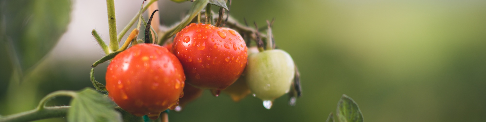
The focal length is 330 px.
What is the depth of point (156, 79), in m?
0.17
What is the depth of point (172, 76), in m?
0.18
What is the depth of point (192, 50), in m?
0.20
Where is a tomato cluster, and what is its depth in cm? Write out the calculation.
Position in the image: (197, 69)
Opposite edges: (106, 78), (292, 62)
Size in the image = sqrt((292 - 106)**2 + (78 - 62)**2) = 187 px
True size ~ 11.5 cm
Depth = focal length * true size / size in the image = 330 * 11.5 / 187 = 20.3 cm
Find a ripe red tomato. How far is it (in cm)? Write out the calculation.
Position in the image: (145, 79)
Opposite edges: (106, 77), (183, 81)
Size in the image = sqrt((183 - 106)**2 + (81 - 77)**2) = 77 px
True size ~ 4.1 cm
Depth = focal length * true size / size in the image = 330 * 4.1 / 77 = 17.6 cm
